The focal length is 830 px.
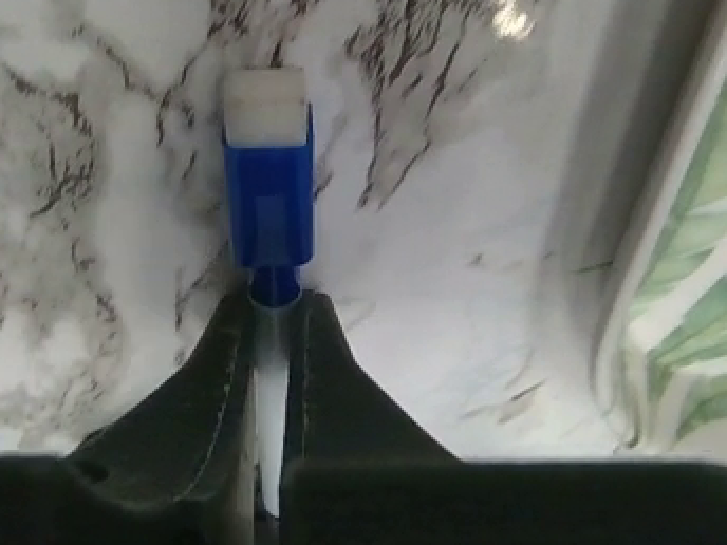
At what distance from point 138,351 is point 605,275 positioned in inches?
3.49

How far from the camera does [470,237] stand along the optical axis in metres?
0.147

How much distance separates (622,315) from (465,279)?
0.028 meters

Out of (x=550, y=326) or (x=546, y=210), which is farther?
(x=550, y=326)

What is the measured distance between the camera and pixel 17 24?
108 mm

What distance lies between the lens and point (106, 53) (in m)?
0.112

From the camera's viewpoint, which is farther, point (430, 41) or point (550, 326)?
point (550, 326)

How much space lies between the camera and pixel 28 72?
0.113m

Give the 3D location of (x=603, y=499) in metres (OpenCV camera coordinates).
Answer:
(0.010, 0.009, 0.035)

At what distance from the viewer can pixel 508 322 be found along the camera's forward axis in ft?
0.538

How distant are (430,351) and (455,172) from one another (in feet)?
0.145

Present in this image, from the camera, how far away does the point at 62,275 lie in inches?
5.49

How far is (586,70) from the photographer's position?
0.414 feet

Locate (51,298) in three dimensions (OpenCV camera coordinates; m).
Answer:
(-0.054, 0.005, 0.143)

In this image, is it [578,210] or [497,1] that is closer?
[497,1]

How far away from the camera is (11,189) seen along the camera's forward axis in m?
0.126

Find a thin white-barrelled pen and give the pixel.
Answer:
(265, 410)
